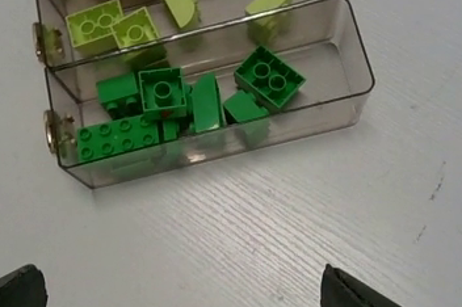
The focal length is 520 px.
After a horizontal flip of the picture, would the dark green lego near (208, 112) sit further to the right or left than the stray green brick near (120, 99)? left
Suppose the robot spins its wrist half a turn around the camera's viewing axis. Would the stray green brick near (120, 99) then appear left or right of the dark green lego near (208, 112)? right
